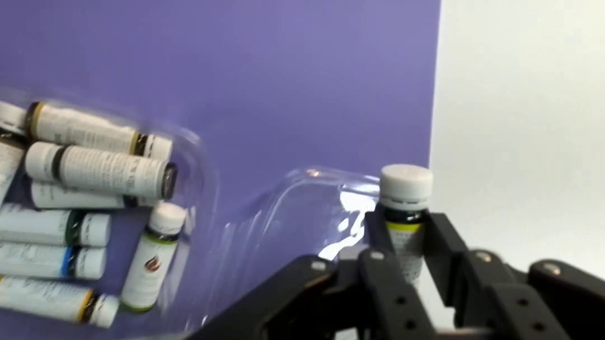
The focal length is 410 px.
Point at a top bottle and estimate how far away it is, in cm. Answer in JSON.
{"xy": [64, 126], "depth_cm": 23.4}
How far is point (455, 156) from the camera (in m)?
0.329
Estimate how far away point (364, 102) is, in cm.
29.6
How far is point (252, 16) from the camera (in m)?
0.260
